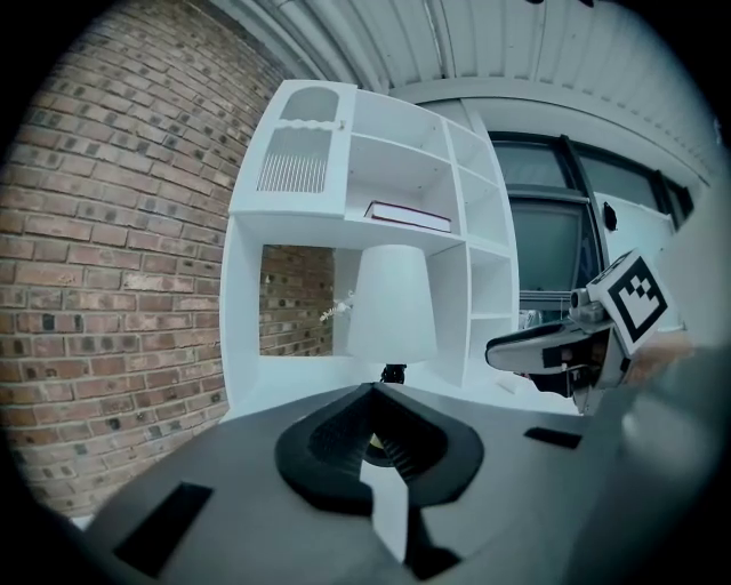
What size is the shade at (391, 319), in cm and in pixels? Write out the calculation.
Actual span ≈ 16.9 cm
Endpoints: (391, 245), (391, 363)
Span in pixels = 363 − 245 = 118 px
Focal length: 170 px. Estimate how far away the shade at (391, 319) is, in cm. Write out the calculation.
Distance = focal length × actual span / span in pixels = 170 × 16.9 / 118 = 24.3 cm
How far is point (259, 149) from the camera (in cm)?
34.2
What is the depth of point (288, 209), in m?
0.363
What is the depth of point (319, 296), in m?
1.036
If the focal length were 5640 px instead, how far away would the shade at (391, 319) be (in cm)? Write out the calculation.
Distance = focal length × actual span / span in pixels = 5640 × 16.9 / 118 = 807.8 cm
